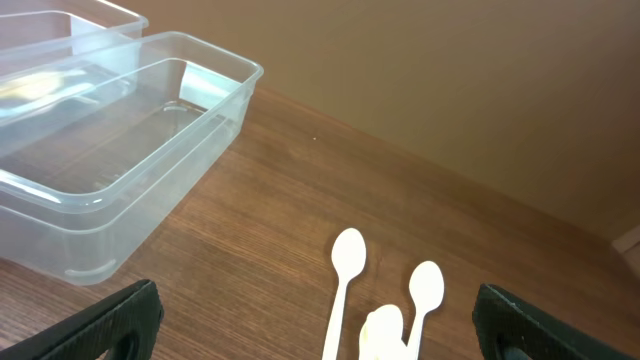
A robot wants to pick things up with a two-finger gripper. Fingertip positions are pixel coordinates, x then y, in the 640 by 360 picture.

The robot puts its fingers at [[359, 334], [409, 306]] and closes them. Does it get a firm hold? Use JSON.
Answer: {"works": false, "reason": "misses"}

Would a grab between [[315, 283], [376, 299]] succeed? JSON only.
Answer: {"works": false, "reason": "slips"}

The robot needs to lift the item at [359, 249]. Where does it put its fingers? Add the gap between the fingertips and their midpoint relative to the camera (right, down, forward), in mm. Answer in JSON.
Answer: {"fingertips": [[319, 265], [371, 252]], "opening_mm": 71, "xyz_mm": [32, 84, 341]}

